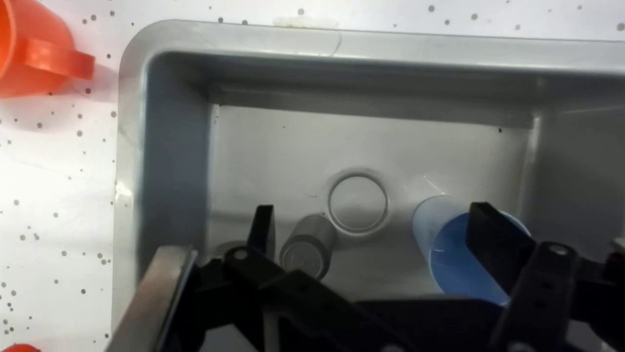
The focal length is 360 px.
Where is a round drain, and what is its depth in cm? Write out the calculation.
Location: (359, 201)
Edge pixels: (329, 204), (386, 204)
Span in pixels = 386 - 329 = 57 px
Actual span ≈ 3.9 cm
Depth = focal length × actual span / span in pixels = 360 × 3.9 / 57 = 24.6 cm
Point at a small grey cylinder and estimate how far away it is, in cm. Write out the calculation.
Location: (309, 246)
Edge pixels: (288, 238), (332, 250)
Span in pixels = √((332 - 288)² + (250 - 238)²) = 46 px
Actual span ≈ 2.4 cm
Depth = focal length × actual span / span in pixels = 360 × 2.4 / 46 = 18.8 cm
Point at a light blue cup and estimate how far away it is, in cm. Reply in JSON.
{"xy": [461, 276], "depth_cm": 17.9}
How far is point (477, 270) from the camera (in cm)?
17.8
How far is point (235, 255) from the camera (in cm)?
11.2
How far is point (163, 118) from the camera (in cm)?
18.9
